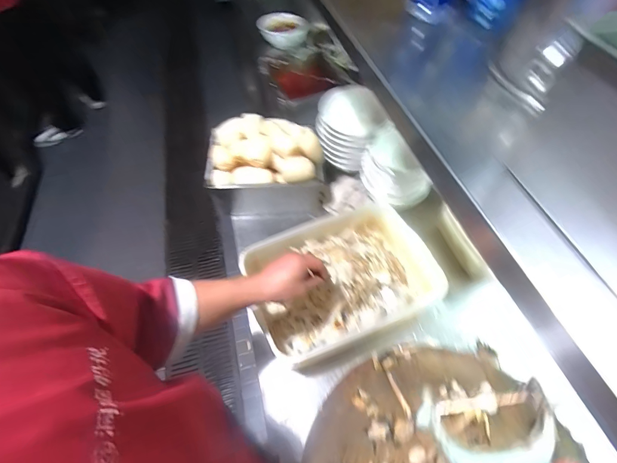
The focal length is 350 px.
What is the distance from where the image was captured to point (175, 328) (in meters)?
0.474

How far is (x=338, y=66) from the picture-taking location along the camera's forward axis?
124.2cm

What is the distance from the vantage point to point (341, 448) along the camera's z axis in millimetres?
565

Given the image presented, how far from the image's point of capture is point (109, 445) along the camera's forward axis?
0.771ft

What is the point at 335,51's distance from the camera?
1.315 metres

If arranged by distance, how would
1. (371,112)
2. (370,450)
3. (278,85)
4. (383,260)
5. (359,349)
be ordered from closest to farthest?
(370,450) → (359,349) → (383,260) → (371,112) → (278,85)

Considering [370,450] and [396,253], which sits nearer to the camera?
[370,450]

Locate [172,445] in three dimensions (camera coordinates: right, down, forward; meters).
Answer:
(-0.111, 0.174, 0.287)

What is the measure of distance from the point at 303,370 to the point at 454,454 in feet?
1.879

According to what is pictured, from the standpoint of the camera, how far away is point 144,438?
0.263 metres

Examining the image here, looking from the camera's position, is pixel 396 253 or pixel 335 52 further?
pixel 335 52

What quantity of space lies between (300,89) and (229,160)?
1.658ft

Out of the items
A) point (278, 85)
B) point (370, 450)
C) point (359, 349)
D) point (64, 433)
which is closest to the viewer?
point (64, 433)

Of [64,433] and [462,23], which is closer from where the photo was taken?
[64,433]

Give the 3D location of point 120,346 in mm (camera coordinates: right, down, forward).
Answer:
(-169, 103, 315)

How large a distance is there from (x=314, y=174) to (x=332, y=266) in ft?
0.861

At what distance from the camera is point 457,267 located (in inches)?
38.30

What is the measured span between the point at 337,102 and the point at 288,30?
67.8 cm

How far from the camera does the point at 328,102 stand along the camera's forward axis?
1007mm

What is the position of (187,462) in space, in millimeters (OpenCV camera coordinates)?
(-102, 196, 300)

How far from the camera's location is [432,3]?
1.615 ft

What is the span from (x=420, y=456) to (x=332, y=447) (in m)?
0.141

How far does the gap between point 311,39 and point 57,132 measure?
6.213ft
